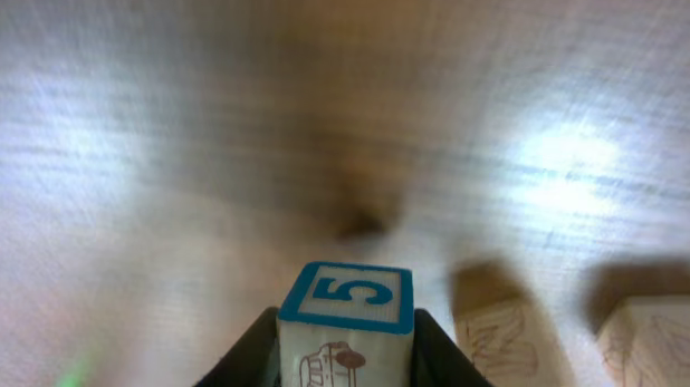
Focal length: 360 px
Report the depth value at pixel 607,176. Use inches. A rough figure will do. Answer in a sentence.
Relative to the camera, pixel 607,176 sits at a depth of 3 inches.
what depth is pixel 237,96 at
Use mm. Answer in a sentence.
From where the picture was taken, pixel 237,96 is about 77 millimeters away.
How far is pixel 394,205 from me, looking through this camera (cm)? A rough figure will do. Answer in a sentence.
Pixel 394,205 lies at roughly 10 centimeters from the camera.
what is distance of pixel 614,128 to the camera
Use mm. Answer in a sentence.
The camera sees pixel 614,128 at a depth of 77 millimeters.
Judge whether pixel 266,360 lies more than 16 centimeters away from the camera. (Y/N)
N.
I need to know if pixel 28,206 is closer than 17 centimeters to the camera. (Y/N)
Y.
